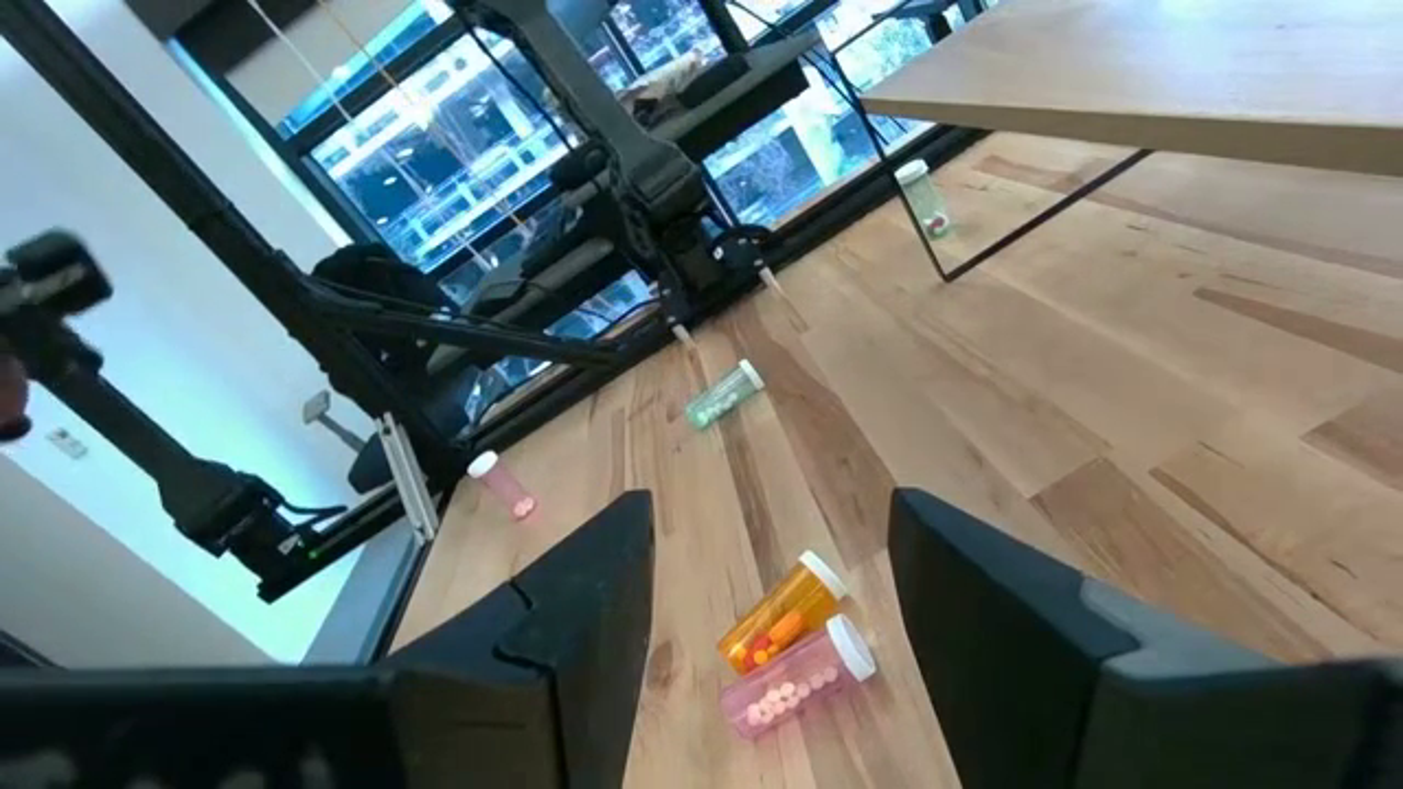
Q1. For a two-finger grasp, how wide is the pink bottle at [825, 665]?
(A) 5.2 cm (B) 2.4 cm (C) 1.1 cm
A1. B

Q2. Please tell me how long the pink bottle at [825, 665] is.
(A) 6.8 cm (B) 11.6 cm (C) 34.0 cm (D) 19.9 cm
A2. A

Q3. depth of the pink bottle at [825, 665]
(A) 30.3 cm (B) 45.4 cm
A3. A

